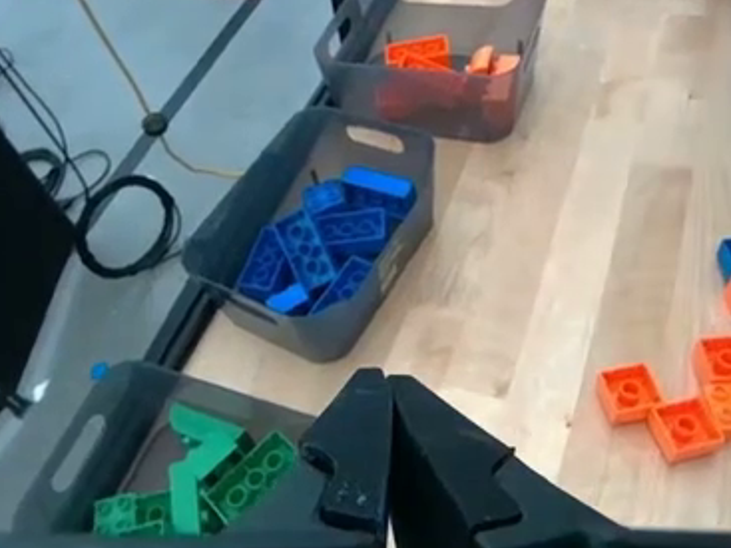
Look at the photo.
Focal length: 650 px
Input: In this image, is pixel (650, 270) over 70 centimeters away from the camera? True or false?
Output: false
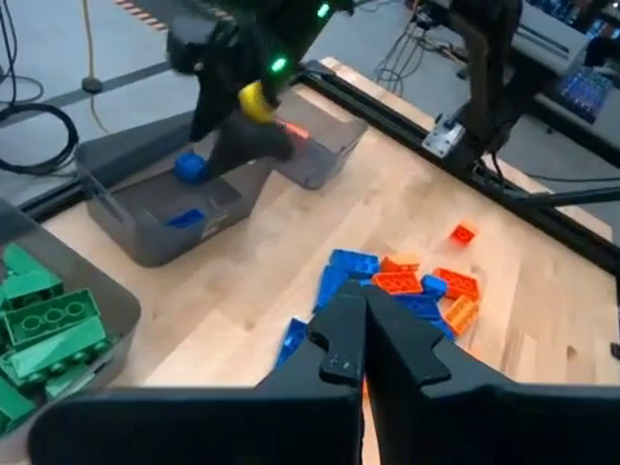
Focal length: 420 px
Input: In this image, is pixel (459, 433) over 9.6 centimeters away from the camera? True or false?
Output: false
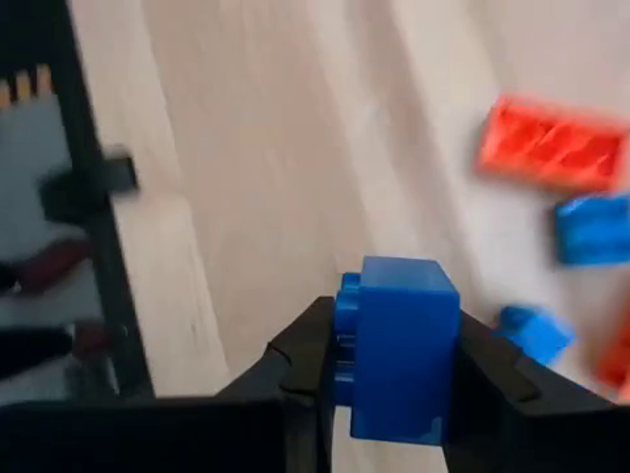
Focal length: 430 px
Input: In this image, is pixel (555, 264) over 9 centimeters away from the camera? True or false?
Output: true
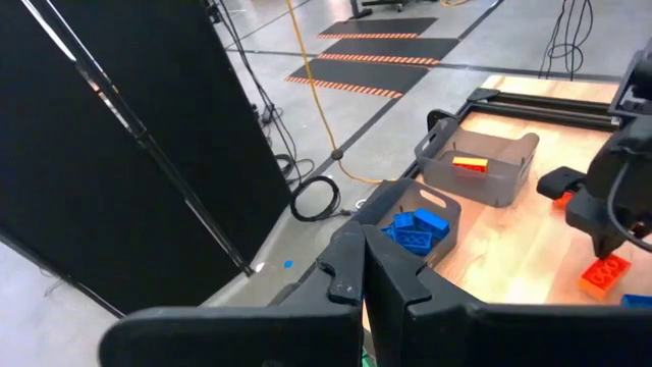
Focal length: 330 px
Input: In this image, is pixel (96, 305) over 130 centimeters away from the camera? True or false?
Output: true
